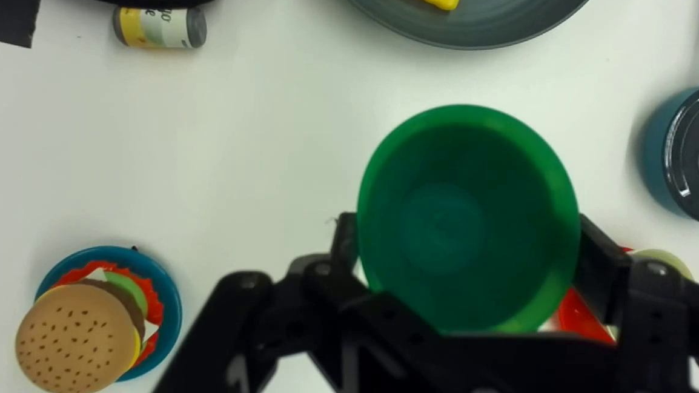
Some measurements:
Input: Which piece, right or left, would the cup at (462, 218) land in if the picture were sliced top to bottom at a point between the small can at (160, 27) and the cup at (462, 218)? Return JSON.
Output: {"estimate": "right"}
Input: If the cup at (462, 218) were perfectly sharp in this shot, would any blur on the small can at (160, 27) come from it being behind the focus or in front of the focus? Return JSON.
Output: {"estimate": "behind the focus"}
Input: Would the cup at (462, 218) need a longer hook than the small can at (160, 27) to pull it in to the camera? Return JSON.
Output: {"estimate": "no"}
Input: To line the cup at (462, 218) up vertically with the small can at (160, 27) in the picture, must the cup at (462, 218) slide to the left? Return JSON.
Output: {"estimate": "yes"}
